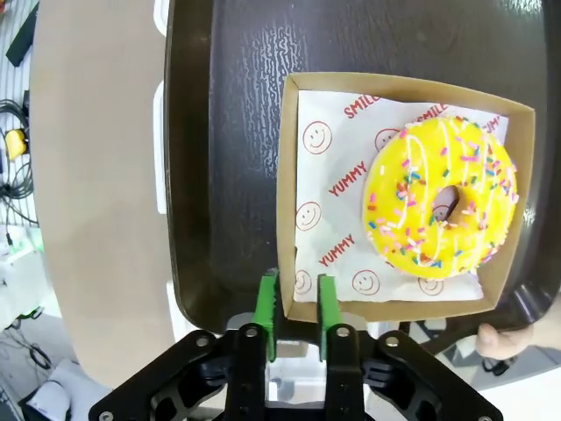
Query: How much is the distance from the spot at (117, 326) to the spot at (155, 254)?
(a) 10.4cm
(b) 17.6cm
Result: (b) 17.6cm
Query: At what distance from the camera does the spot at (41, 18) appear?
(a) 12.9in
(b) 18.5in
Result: (a) 12.9in
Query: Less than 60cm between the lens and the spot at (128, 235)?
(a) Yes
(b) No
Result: (a) Yes
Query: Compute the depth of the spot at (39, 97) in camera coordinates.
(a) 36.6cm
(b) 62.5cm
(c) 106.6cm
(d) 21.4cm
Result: (a) 36.6cm
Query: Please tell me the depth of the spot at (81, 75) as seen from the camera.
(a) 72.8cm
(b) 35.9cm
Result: (b) 35.9cm
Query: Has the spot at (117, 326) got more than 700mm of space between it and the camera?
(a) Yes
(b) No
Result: (b) No
